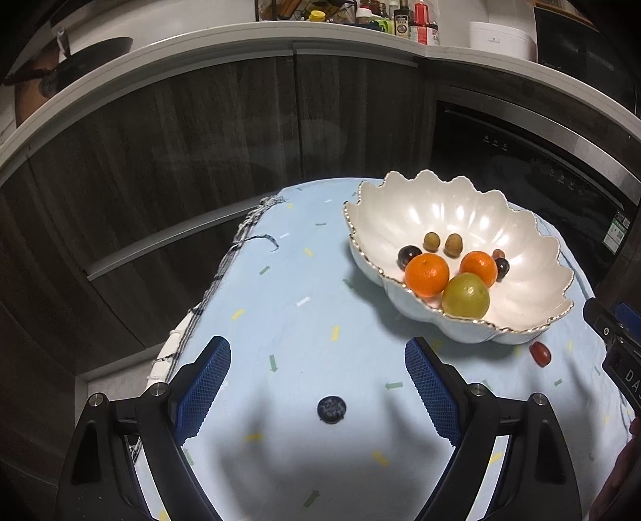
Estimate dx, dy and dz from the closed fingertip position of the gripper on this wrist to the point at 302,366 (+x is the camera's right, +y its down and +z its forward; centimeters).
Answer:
(-1.2, 4.4, 6.6)

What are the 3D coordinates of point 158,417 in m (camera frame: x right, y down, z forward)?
(-0.048, 0.043, 0.053)

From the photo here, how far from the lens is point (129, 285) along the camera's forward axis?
0.474 meters

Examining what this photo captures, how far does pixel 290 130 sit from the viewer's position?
0.457 meters

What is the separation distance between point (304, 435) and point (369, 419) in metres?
0.051

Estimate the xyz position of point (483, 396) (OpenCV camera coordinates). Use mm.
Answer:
(57, 42, 61)

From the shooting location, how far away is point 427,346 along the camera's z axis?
9.7 centimetres

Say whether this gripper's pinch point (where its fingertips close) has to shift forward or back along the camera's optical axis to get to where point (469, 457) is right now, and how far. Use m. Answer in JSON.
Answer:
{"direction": "back", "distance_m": 0.090}

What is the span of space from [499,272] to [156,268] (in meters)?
0.654

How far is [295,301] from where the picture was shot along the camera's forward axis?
0.247m

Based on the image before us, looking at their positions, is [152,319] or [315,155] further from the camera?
[152,319]

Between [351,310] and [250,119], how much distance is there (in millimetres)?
413

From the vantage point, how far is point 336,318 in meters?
0.231

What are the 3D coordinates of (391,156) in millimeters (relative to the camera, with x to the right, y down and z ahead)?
(214, -332, 620)

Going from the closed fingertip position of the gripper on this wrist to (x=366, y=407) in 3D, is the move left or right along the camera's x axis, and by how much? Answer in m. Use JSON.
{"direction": "right", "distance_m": 0.039}

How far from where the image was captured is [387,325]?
0.222 meters

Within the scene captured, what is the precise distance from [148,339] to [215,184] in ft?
1.658

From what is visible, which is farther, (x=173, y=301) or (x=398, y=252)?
(x=173, y=301)

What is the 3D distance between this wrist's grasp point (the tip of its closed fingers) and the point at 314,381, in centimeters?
7.7

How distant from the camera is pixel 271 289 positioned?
258mm

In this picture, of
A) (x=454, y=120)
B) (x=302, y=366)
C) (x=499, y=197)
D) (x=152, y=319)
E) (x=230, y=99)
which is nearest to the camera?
(x=302, y=366)

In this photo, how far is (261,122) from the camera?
418 mm

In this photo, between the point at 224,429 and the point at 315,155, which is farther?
the point at 315,155

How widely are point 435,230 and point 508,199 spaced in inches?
13.99

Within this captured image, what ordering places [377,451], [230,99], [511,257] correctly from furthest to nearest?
[230,99], [511,257], [377,451]

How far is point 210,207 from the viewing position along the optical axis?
0.486 metres

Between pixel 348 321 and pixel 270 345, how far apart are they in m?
0.076
